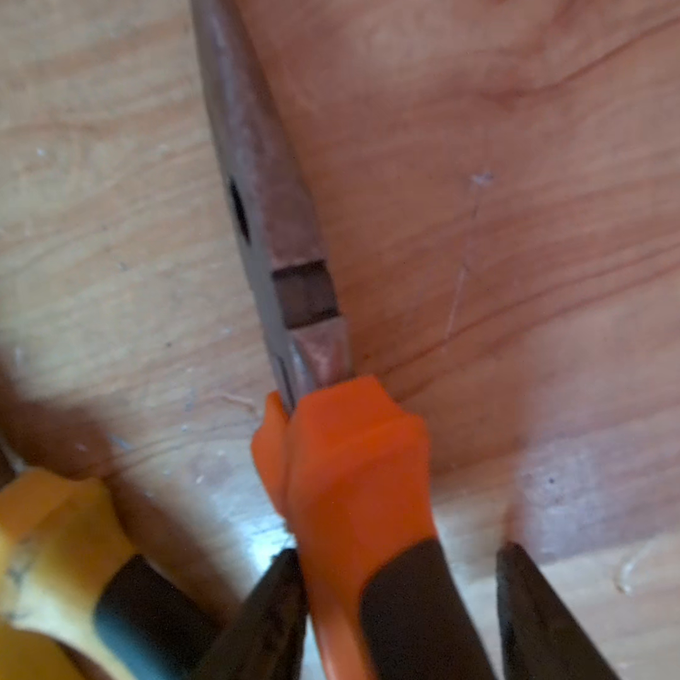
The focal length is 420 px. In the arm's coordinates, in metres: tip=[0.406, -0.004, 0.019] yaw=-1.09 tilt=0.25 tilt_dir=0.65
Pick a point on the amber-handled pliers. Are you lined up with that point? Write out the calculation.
Amber-handled pliers: at (402, 658)
Where the gripper would land: (404, 554)
Gap right in the picture ≈ 0.002 m
Gap up in the picture ≈ 0.014 m (measured parallel to the ground, though from here the point appears below the landing spot)
Picture right, in the arm's axes = (cos(yaw), sin(yaw)) = (cos(-1.09), sin(-1.09)) = (0.462, -0.887)
Picture up, in the arm's axes = (-sin(yaw), cos(yaw)) = (0.887, 0.462)
Move = gap right × picture right + gap up × picture up = 0.002 × (0.462, -0.887) + 0.014 × (0.887, 0.462) = (0.013, 0.005) m
New position = tip + move = (0.406, -0.004) + (0.013, 0.005) = (0.419, 0.001) m
Distance to move = √(0.013² + 0.005²) = 0.014 m
Lined up (within 0.02 m)? 0.014 < 0.02, so yes
